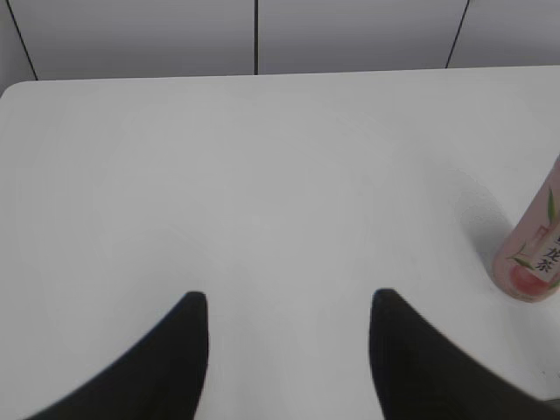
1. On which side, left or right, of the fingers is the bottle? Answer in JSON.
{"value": "right"}
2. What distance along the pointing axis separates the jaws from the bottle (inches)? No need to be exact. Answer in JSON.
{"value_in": 10}
